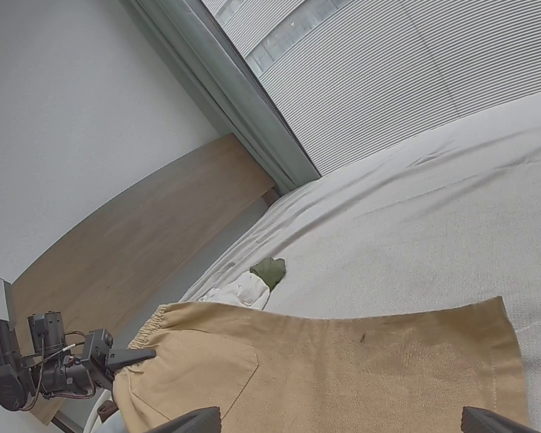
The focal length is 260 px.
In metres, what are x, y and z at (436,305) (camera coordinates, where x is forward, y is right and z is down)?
(0.200, 0.153, 0.079)

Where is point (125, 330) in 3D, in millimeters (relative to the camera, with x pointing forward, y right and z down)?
(884, -560, 383)

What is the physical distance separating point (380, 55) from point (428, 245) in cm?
105.2

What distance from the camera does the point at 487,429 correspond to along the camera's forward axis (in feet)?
0.140

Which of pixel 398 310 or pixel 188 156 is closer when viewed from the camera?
pixel 398 310

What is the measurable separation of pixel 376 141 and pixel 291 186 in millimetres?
527

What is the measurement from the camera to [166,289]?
103.5cm

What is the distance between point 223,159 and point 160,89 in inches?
21.30

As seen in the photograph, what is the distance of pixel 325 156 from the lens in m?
1.382

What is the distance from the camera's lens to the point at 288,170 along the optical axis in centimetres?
144.8

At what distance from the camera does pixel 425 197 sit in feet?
1.322

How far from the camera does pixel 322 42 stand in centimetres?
111.5

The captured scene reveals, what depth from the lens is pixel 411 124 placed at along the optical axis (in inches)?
41.21

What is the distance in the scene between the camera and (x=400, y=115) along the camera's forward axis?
3.473 ft

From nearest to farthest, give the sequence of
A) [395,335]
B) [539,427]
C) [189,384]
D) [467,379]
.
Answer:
[539,427] < [467,379] < [395,335] < [189,384]

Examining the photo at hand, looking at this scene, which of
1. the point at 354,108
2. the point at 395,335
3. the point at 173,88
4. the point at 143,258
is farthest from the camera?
the point at 173,88

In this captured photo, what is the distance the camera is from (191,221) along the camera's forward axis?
119.2 cm

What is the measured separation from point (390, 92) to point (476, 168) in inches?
32.46

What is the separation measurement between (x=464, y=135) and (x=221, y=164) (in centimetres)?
111.5

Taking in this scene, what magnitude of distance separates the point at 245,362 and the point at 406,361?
0.190m

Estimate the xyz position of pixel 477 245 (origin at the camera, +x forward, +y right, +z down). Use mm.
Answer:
(225, 222, 21)

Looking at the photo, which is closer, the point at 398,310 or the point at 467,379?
the point at 467,379

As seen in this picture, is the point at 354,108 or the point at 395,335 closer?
the point at 395,335
